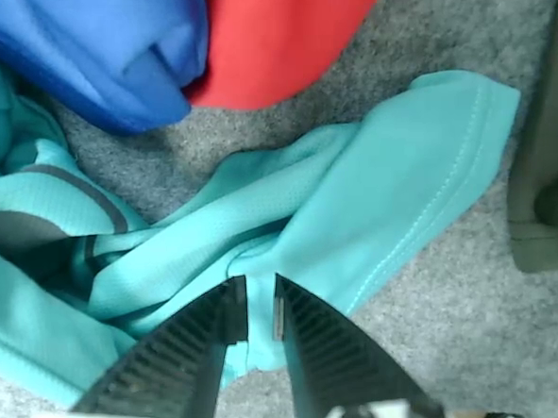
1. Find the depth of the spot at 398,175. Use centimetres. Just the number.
12.4
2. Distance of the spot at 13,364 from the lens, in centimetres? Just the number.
10.3
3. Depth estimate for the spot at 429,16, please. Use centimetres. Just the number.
14.2
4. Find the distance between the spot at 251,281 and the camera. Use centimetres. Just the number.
13.1
